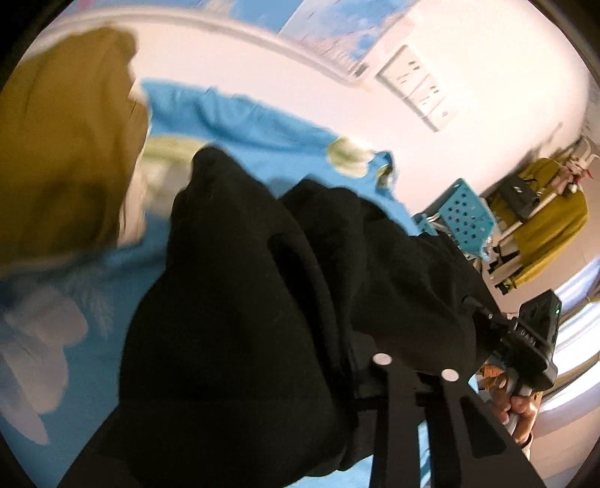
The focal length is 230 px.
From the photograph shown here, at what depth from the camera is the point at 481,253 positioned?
628 mm

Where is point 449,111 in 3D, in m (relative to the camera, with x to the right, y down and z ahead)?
(0.349, -0.341, 0.380)

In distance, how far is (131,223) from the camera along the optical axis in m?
0.12

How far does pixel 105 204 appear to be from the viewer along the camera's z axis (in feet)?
0.29

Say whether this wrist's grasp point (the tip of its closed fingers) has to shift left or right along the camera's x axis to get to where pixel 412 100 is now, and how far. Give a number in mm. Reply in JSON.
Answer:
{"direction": "right", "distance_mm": 223}

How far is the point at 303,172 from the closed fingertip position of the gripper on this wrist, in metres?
0.26

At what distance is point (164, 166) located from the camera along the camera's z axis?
0.19 meters

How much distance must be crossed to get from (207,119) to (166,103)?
6.5 cm

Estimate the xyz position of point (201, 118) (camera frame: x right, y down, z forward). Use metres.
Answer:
(-0.135, -0.190, 0.255)

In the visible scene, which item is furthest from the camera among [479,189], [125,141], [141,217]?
[479,189]

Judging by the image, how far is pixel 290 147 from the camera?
1.171 ft

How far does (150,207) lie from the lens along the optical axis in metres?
0.16

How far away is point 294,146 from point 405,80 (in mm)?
252

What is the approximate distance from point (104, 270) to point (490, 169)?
111.9cm

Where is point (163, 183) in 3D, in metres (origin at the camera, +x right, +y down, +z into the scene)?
(-0.130, -0.070, 0.184)

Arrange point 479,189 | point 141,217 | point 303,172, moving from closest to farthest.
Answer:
point 141,217
point 303,172
point 479,189

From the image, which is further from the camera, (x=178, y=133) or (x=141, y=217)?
(x=178, y=133)

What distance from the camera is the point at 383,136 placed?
428 millimetres

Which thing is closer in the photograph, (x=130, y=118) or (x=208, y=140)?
(x=130, y=118)

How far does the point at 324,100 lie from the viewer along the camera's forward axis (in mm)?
322

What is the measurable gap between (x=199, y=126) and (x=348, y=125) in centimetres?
27.0

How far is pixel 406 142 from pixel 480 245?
461mm

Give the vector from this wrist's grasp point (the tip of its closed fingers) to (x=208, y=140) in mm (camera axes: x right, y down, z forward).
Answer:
(-127, -196, 143)

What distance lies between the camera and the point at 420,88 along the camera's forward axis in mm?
318

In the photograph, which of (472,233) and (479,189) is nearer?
(472,233)

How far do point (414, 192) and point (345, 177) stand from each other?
37.1 cm

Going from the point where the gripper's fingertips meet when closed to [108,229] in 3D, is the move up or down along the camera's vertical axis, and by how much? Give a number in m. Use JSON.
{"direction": "up", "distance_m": 0.050}
